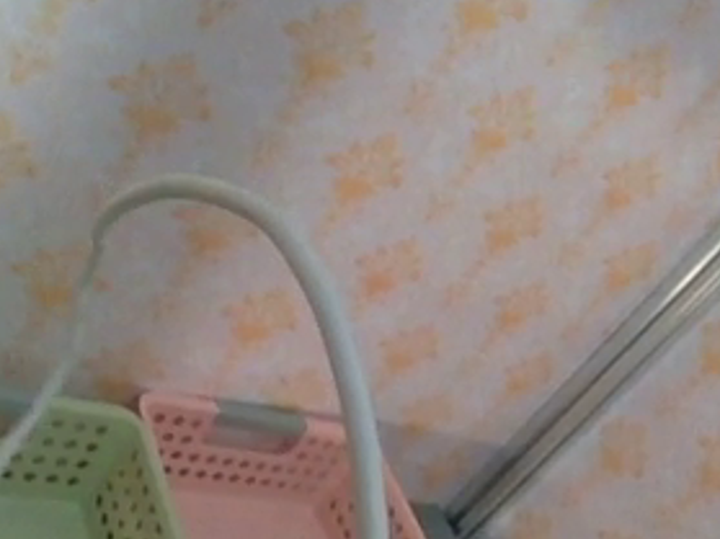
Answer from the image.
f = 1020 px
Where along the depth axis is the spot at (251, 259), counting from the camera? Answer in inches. About 25.0in
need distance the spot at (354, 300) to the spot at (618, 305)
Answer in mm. About 261mm
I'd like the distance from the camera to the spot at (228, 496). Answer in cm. About 75.6cm
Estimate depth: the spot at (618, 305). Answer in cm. About 84.8cm
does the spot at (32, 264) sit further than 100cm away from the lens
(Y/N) N
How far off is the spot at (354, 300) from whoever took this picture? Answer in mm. About 704mm
